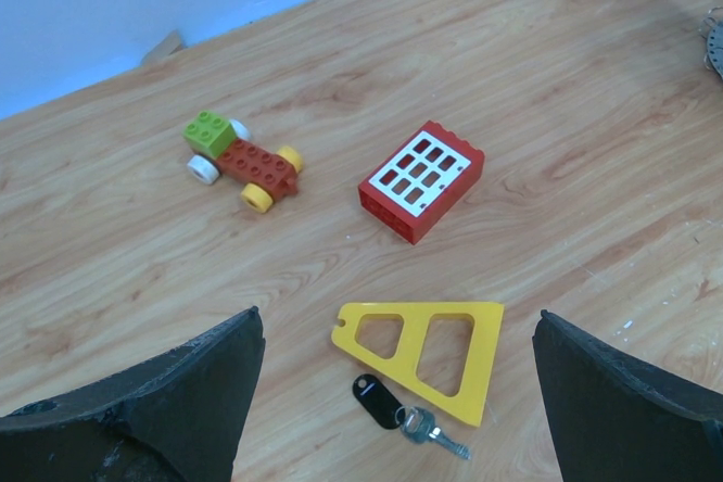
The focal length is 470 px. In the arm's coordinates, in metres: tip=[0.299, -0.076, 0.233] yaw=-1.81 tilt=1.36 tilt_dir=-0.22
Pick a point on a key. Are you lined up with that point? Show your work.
Key: at (373, 394)
Spot straight below the gripper: (418, 424)
Gap right in the image ≈ -0.033 m
Gap up in the image ≈ 0.021 m
Image right, in the arm's axes = (cos(yaw), sin(yaw)) = (cos(-1.81), sin(-1.81)) = (-0.237, -0.972)
Image up, in the arm's axes = (-sin(yaw), cos(yaw)) = (0.972, -0.237)
Move = gap right × image right + gap up × image up = -0.033 × (-0.237, -0.972) + 0.021 × (0.972, -0.237) = (0.028, 0.027) m
New position = tip + move = (0.299, -0.076) + (0.028, 0.027) = (0.327, -0.049) m
Length of the move = √(0.028² + 0.027²) = 0.039 m
Lined up (within 0.02 m)? 0.039 ≥ 0.02, so no
